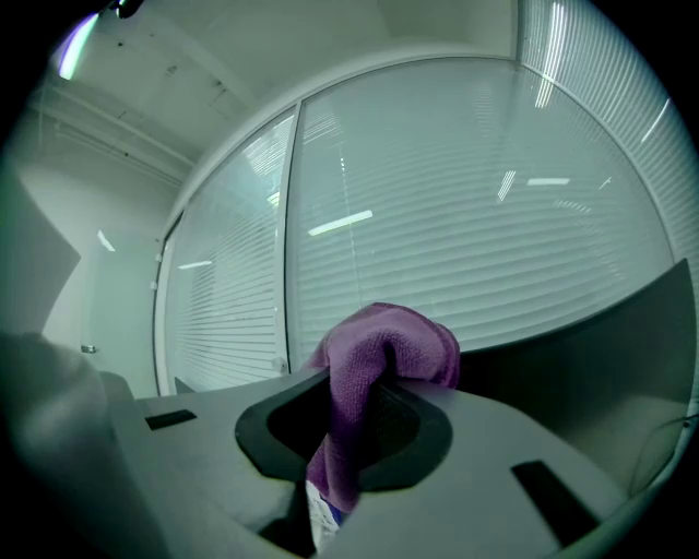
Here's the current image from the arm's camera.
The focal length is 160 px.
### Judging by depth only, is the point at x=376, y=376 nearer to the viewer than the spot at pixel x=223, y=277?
yes

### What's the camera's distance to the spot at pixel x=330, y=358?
Depth: 3.5 inches.

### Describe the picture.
A fisheye view shows a purple cloth held by a dark gripper above a pale surface, with glass panels and closed blinds behind it.

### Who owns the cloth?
The photo can't show who owns it.

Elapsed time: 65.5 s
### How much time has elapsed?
65.5 s

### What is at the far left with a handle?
A pale door

